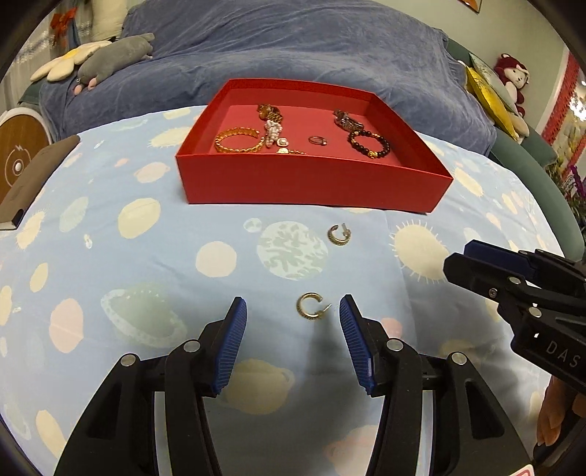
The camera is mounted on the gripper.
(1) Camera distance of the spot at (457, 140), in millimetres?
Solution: Roughly 749 millimetres
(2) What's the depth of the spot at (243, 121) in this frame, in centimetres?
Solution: Roughly 27.4 centimetres
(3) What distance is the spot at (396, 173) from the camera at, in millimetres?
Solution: Roughly 165 millimetres
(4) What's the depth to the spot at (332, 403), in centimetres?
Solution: Roughly 10.6 centimetres
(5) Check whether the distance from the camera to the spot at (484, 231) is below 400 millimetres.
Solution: Yes
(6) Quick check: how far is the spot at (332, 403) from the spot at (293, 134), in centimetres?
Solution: Roughly 27.9 centimetres
